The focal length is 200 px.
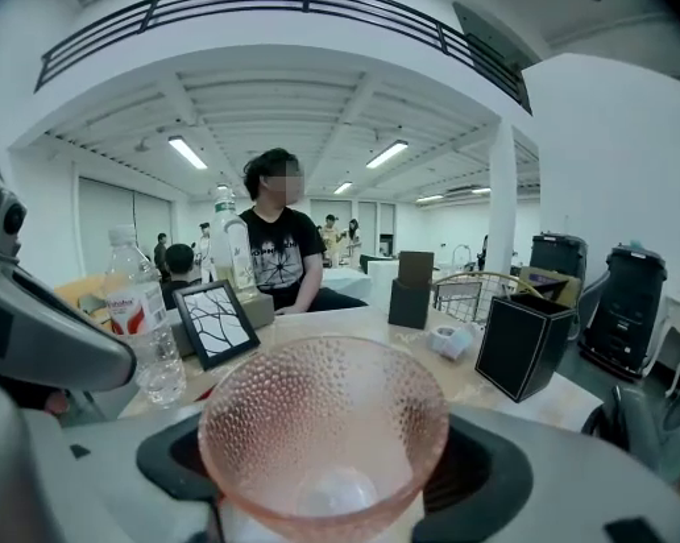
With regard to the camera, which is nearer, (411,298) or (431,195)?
(411,298)

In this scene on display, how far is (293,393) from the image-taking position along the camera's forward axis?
0.277ft

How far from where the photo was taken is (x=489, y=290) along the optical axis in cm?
196.8

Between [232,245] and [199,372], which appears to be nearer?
[199,372]

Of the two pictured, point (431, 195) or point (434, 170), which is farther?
point (431, 195)

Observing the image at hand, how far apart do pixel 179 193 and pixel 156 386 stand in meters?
5.71

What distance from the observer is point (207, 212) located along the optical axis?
14.594 feet

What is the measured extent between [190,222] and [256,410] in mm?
5852

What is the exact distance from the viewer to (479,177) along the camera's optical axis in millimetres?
3853

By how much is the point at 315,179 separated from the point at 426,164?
2395 millimetres

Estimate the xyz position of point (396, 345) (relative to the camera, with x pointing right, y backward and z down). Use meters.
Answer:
(0.102, -0.335, 0.132)

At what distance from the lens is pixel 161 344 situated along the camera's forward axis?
6.87 inches

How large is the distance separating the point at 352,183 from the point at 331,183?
49.6 centimetres

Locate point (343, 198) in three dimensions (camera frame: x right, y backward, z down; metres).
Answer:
(0.087, -4.696, -1.753)

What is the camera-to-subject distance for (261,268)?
2.718 ft

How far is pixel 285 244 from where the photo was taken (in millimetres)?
849

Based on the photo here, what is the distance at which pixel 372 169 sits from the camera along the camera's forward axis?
13.833ft
